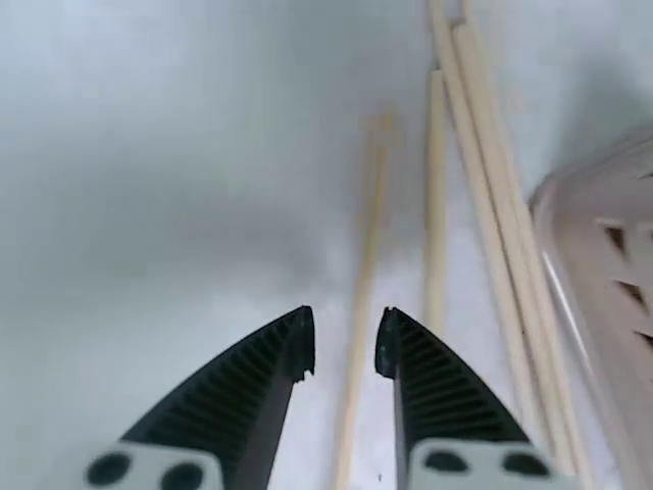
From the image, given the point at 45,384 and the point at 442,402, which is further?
the point at 45,384

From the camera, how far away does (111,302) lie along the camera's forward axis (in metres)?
0.14

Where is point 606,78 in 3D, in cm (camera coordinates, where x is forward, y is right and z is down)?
(15.1, 8.9, -5.5)

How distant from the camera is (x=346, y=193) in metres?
0.15

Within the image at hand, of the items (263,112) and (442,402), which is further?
(263,112)

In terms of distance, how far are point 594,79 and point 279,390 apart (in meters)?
0.14

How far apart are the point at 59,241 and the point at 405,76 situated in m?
0.11

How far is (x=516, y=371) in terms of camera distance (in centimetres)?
16.1

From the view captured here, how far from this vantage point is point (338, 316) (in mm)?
150

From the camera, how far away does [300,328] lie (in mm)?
120

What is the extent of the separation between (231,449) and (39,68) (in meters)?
0.11

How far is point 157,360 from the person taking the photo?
0.471 feet

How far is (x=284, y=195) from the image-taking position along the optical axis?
14.3 cm

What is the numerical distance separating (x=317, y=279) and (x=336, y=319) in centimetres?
1.5

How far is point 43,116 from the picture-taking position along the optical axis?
4.99 inches

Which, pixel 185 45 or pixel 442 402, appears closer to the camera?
pixel 442 402

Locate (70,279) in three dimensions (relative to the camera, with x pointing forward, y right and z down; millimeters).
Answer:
(136, -78, 10)

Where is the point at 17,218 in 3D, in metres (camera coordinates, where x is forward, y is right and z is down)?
(0.131, -0.090, -0.008)

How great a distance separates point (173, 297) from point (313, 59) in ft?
0.27

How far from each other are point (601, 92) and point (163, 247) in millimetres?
149

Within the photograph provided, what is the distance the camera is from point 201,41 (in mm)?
130
